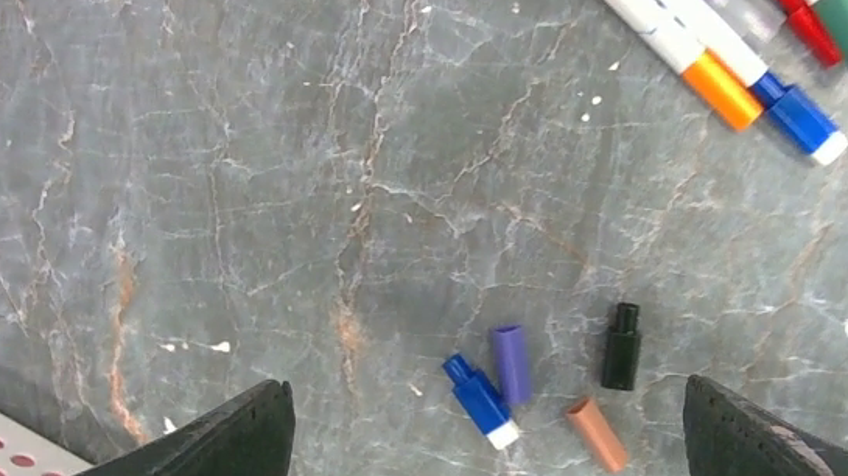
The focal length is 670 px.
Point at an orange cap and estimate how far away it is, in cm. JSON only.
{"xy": [710, 80], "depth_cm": 23.8}
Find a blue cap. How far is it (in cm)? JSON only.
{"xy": [476, 394], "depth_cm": 26.9}
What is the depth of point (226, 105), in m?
0.266
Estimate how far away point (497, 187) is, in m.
0.262
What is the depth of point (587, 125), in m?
0.254
